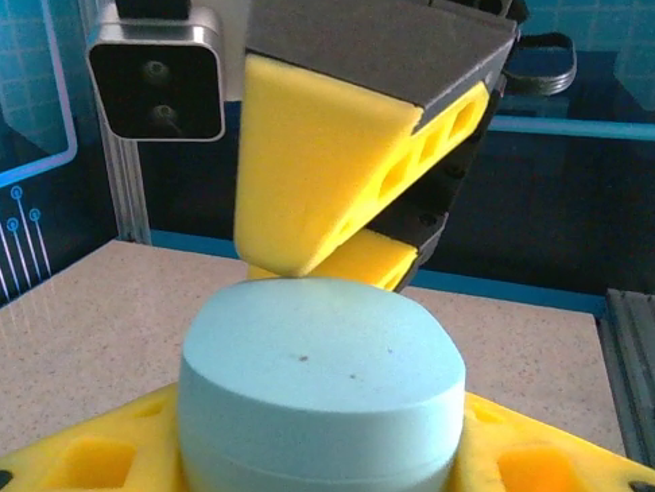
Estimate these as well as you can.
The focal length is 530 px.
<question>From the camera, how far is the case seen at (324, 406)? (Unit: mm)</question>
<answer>58</answer>
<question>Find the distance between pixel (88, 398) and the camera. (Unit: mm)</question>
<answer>503</answer>
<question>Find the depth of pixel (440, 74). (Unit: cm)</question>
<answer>9.6</answer>
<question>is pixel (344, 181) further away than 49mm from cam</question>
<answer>yes</answer>
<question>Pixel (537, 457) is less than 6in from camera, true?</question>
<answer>yes</answer>
